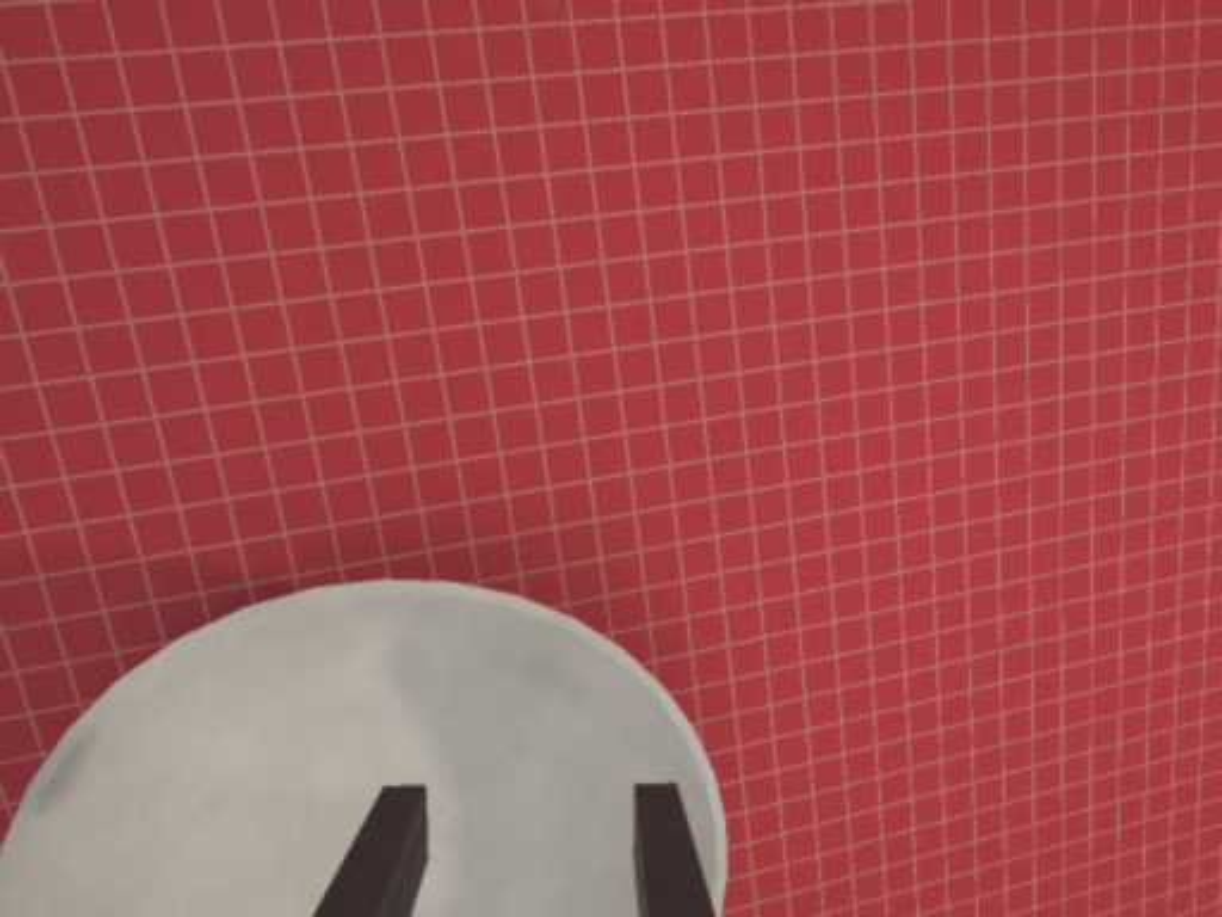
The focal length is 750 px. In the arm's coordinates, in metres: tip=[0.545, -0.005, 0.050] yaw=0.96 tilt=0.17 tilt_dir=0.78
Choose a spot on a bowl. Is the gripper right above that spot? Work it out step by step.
Bowl: at (347, 712)
Going straight down, the gripper lands at: (506, 653)
Gap right in the picture ≈ -0.046 m
Gap up in the picture ≈ -0.020 m
Picture right, in the arm's axes = (cos(yaw), sin(yaw)) = (cos(0.96), sin(0.96)) = (0.574, 0.819)
Picture up, in the arm's axes = (-sin(yaw), cos(yaw)) = (-0.819, 0.574)
Move = gap right × picture right + gap up × picture up = -0.046 × (0.574, 0.819) + (-0.020) × (-0.819, 0.574) = (-0.010, -0.049) m
Goal = tip + move = (0.545, -0.005) + (-0.010, -0.049) = (0.535, -0.054) m
Length of the move = √((-0.010)² + (-0.049)²) = 0.050 m
Lined up (within 0.02 m)? 0.050 ≥ 0.02, so no
